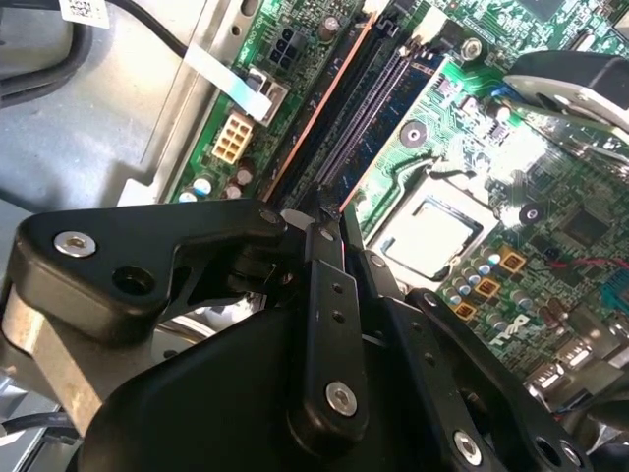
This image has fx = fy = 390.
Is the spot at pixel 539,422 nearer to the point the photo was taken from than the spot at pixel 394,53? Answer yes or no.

yes

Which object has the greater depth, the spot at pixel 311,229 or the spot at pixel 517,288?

the spot at pixel 517,288

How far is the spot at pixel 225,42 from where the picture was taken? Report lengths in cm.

about 16.2 centimetres

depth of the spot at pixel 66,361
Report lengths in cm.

about 6.3 centimetres

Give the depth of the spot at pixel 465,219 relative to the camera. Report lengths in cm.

about 18.9 centimetres

